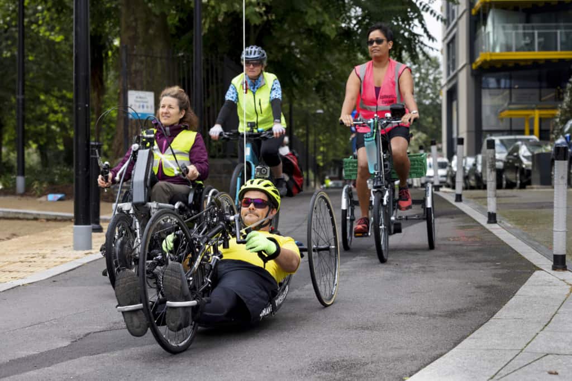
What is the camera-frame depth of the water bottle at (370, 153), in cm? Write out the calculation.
Edges: (368, 132), (374, 172)
Real size across the view: about 36.0 cm
Size in the image = sqrt((374 - 368)^2 + (172 - 132)^2) = 40 px
Focal length: about 920 px
Distance = focal length * real size / size in the image = 920 * 36.0 / 40 = 828.0 cm
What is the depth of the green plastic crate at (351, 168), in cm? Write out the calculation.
Edges: (350, 157), (350, 180)
Real size across the view: about 22.0 cm
Size in the image = 180 - 157 = 23 px
Distance = focal length * real size / size in the image = 920 * 22.0 / 23 = 880.0 cm
